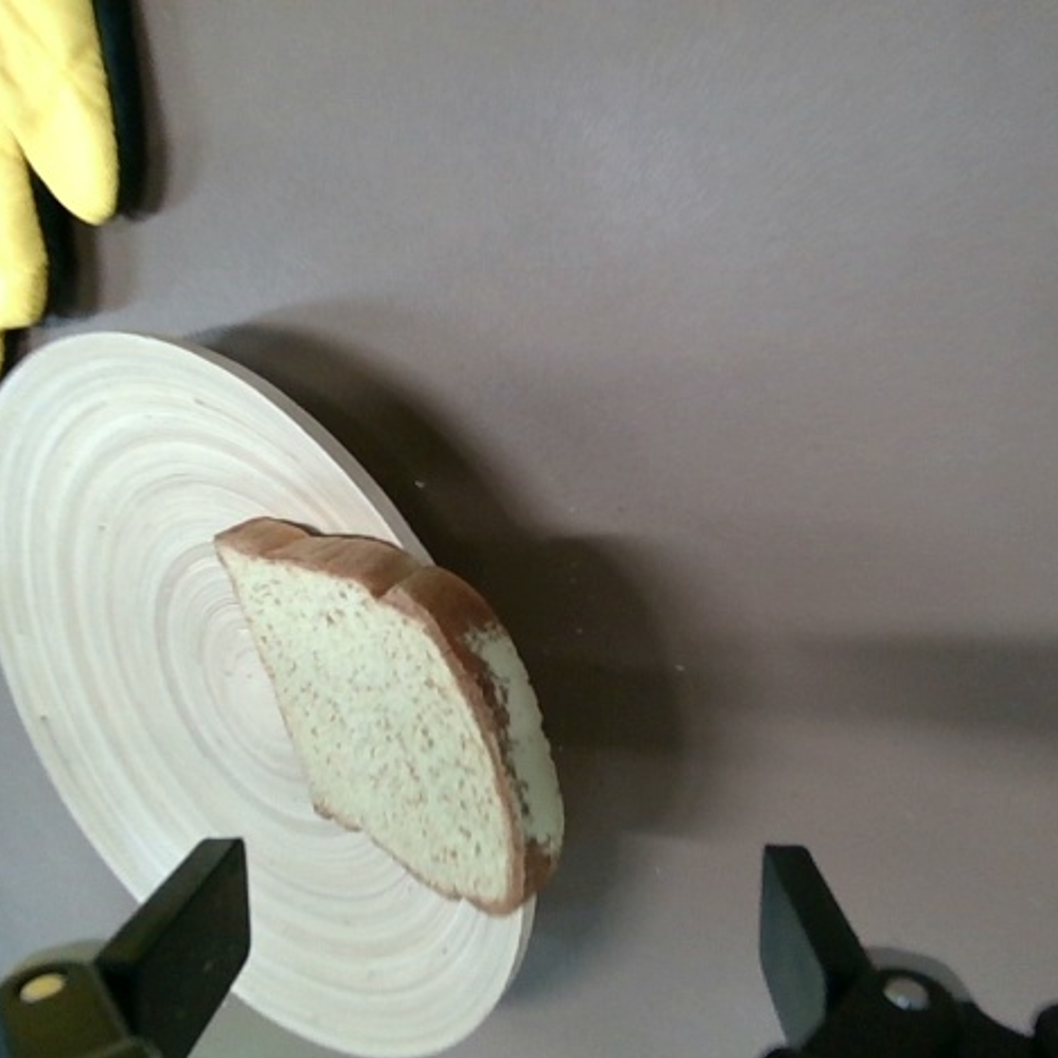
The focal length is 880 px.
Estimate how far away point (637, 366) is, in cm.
23.1
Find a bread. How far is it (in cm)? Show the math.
Pixel: (393, 723)
Edges: (342, 535), (487, 912)
Apparent size = sqrt((487 - 342)^2 + (912 - 535)^2) = 404 px
True size: about 11.2 cm
Distance = focal length * true size / apparent size = 880 * 11.2 / 404 = 24.4 cm
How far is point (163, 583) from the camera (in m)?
0.355
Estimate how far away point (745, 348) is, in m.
0.214
